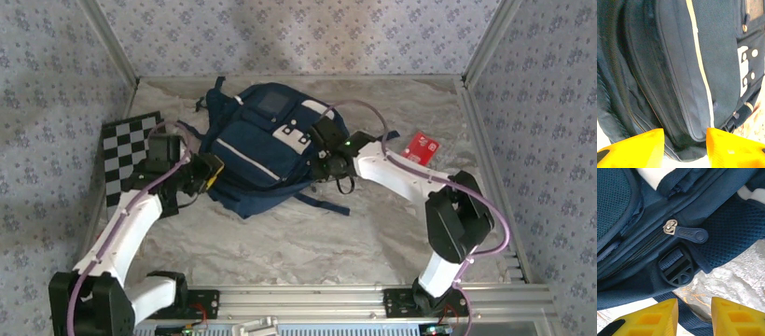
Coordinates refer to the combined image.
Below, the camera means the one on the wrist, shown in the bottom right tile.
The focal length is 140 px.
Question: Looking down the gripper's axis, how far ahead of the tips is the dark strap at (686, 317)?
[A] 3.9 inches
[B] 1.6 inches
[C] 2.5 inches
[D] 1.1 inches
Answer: C

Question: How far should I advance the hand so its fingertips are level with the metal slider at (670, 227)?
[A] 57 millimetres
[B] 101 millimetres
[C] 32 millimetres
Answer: A

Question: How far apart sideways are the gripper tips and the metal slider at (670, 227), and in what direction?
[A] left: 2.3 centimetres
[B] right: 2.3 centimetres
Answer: A

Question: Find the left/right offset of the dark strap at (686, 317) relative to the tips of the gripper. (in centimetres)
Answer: Left: 1.1 centimetres

